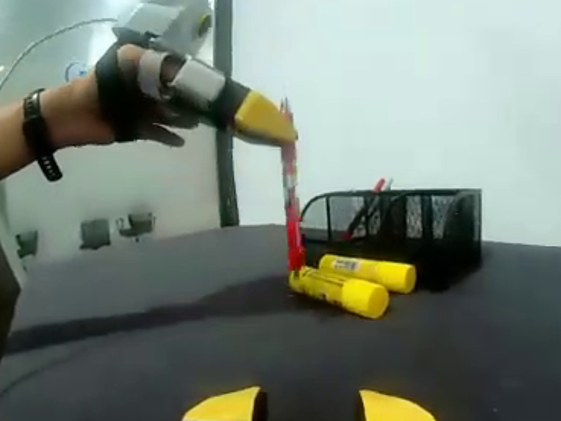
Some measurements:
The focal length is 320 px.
The z-distance from the camera to the point at column 453, row 306 is 0.24 meters.
Measured from the camera, the point at column 275, row 8 is 0.89 meters away.
The z-distance from the camera to the point at column 278, row 336 is 0.23 meters.
The point at column 251, row 9 lies at roughly 0.99 meters from the camera.
Seen from the camera, the point at column 257, row 148 lies at a depth of 1.01 meters.
The direct distance between the point at column 479, row 288 and the point at column 251, row 9 works out to 1.12 meters.
